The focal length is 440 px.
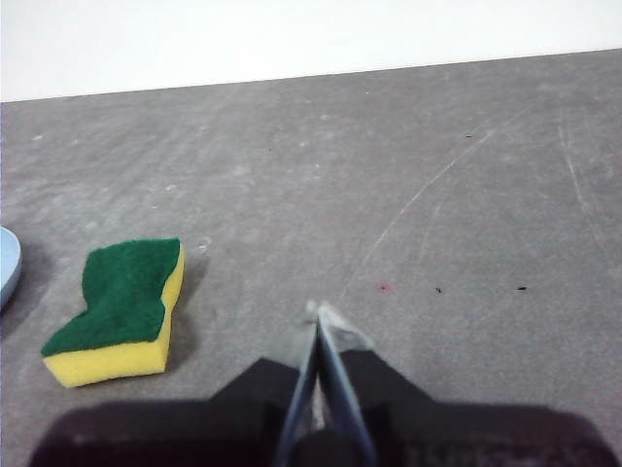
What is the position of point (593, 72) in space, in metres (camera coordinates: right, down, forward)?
(0.384, -0.224, 0.615)

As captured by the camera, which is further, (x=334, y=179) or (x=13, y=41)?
(x=13, y=41)

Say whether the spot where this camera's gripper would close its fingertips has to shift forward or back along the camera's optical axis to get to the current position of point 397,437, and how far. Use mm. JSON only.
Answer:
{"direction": "back", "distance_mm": 80}

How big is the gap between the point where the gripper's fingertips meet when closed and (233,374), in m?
0.149

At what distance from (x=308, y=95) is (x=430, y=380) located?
0.525 m

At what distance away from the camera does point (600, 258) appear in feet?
1.006

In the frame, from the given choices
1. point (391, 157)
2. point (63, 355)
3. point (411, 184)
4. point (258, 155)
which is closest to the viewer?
point (63, 355)

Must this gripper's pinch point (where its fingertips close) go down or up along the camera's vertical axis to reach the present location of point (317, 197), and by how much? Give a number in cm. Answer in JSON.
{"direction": "up", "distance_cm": 6.0}

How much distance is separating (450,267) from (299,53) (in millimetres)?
547

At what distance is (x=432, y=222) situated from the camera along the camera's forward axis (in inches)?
14.30

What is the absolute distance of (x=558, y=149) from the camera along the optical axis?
441 mm

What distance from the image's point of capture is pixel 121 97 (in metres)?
0.776

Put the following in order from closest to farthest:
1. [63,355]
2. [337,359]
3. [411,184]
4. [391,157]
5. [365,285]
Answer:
[337,359]
[63,355]
[365,285]
[411,184]
[391,157]

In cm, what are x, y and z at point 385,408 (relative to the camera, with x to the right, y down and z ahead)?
(0.9, 2.5, 6.2)

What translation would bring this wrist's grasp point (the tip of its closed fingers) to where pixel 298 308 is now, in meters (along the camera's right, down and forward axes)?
(-0.014, 0.027, 0.166)

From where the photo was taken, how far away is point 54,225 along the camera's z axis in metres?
0.431

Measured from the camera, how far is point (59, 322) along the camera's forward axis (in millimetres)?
315

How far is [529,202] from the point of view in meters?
0.370

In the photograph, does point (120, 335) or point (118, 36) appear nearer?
point (120, 335)

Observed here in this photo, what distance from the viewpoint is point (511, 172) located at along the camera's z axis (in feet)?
1.360

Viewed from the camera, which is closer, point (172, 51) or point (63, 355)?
point (63, 355)

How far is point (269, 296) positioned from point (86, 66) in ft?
2.269

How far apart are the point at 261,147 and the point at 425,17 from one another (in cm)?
36.8

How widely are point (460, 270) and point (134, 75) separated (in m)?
0.708

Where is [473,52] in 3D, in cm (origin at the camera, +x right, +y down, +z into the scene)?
(25.1, -29.2, 71.3)

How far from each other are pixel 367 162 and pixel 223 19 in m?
0.427

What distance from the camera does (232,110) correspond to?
2.147 ft
